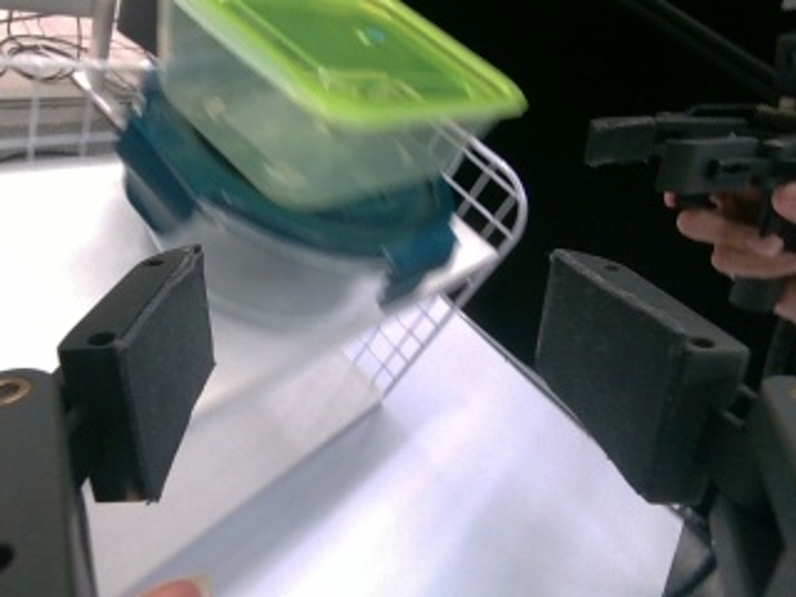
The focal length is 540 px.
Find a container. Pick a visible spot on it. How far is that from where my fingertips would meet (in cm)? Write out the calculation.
Where the fingertips would meet: pixel (364, 275), depth ≈ 10.8 cm
Container: pixel (299, 264), depth ≈ 20.8 cm
Ahead = object depth - fingertip depth = 20.8 - 10.8 = 10.0 cm
Right of the fingertips ≈ -2.1 cm
Down from the fingertips ≈ -0.8 cm
Straight-line distance = √(ahead² + right² + down²) = √(10.0² + (-2.1)² + (-0.8)²) = 10.2 cm
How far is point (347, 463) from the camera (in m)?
0.46
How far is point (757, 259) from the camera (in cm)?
30.2
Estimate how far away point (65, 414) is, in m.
0.07
